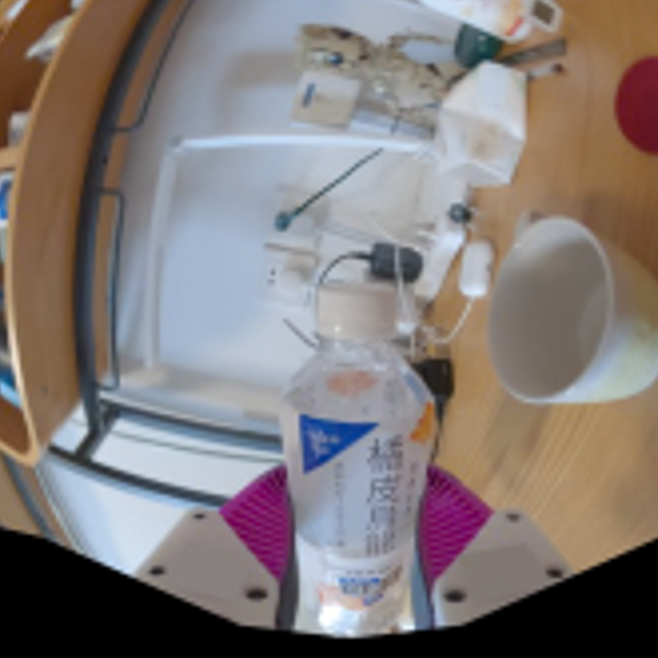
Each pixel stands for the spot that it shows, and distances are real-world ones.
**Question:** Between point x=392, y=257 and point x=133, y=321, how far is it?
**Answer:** 44.6 cm.

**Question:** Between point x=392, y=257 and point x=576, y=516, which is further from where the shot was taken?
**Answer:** Point x=392, y=257.

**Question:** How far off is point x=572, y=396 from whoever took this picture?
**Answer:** 11.7 cm.

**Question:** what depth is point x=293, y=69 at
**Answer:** 42.9 cm.

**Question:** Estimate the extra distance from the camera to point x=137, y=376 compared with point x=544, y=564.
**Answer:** 51.7 cm.

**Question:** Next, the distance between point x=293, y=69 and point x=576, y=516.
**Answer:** 63.4 cm.

